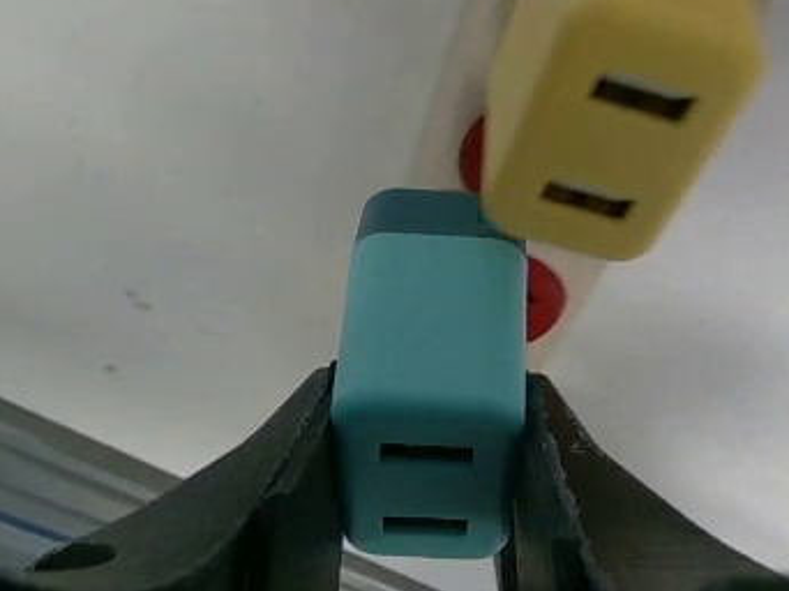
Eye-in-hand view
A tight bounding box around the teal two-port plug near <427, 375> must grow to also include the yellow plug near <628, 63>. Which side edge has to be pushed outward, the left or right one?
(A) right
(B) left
A

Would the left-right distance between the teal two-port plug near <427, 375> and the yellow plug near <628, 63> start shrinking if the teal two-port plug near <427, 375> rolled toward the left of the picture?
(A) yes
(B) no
B

